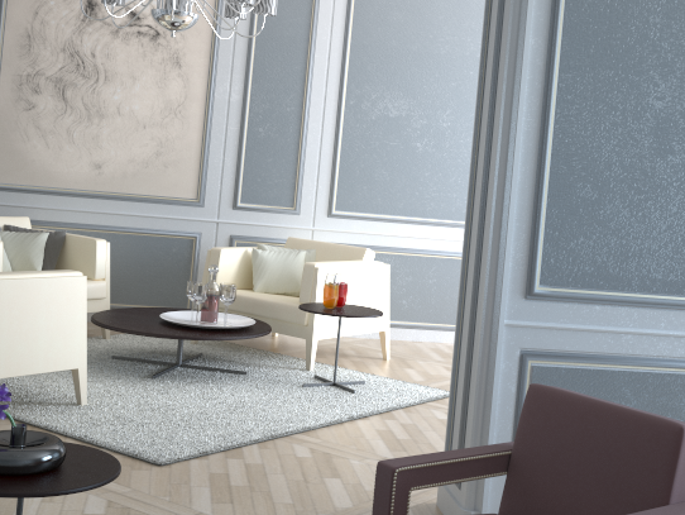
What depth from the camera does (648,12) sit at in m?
3.42

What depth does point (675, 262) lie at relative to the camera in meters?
3.52

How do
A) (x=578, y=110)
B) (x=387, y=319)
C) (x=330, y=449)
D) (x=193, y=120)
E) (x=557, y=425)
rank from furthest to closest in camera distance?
(x=193, y=120)
(x=387, y=319)
(x=330, y=449)
(x=578, y=110)
(x=557, y=425)

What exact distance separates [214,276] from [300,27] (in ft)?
6.56

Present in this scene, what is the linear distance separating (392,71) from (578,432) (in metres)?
4.70

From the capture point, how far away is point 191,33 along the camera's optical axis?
6.79m

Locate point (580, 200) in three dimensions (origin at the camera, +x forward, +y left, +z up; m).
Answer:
(3.45, -0.74, 0.18)

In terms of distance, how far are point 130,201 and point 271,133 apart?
36.9 inches

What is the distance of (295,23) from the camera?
687 cm

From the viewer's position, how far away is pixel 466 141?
710cm

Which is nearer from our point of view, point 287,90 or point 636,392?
point 636,392

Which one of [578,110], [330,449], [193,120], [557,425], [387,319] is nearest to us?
[557,425]

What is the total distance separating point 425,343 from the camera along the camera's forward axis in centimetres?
713

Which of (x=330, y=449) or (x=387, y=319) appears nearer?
(x=330, y=449)

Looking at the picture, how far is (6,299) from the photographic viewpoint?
14.5 ft

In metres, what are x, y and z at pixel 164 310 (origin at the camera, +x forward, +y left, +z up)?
(5.98, 0.92, -0.27)

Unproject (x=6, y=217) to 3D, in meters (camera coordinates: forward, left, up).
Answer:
(6.38, 1.87, 0.23)

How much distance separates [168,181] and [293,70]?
40.2 inches

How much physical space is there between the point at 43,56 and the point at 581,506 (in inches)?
200

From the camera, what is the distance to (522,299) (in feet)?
11.3

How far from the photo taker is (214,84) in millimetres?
6835

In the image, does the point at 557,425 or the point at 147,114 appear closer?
the point at 557,425

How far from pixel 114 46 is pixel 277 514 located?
3.93 metres
